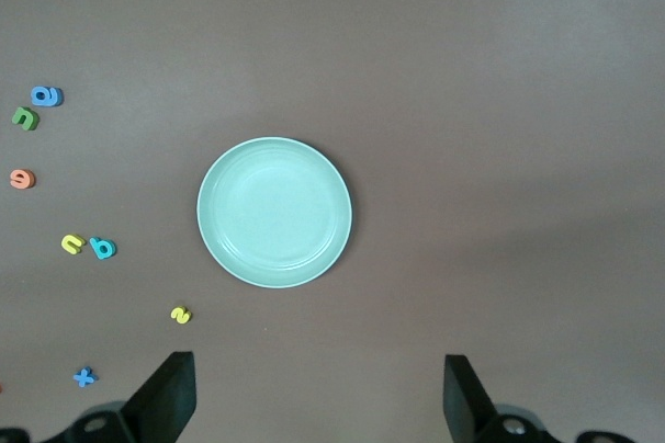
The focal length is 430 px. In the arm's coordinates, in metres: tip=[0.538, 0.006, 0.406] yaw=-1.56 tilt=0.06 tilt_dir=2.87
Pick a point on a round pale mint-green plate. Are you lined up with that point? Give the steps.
Round pale mint-green plate: at (274, 203)
Spot straight below the gripper: (345, 203)
Gap right in the image ≈ -0.093 m
Gap up in the image ≈ -0.001 m
Image right, in the arm's axes = (cos(yaw), sin(yaw)) = (cos(-1.56), sin(-1.56)) = (0.011, -1.000)
Image up, in the arm's axes = (-sin(yaw), cos(yaw)) = (1.000, 0.011)
Move = gap right × image right + gap up × image up = -0.093 × (0.011, -1.000) + (-0.001) × (1.000, 0.011) = (-0.002, 0.093) m
Goal = tip + move = (0.538, 0.006) + (-0.002, 0.093) = (0.536, 0.099) m
Length of the move = √((-0.002)² + 0.093²) = 0.093 m
Lined up (within 0.02 m)? 0.093 ≥ 0.02, so no
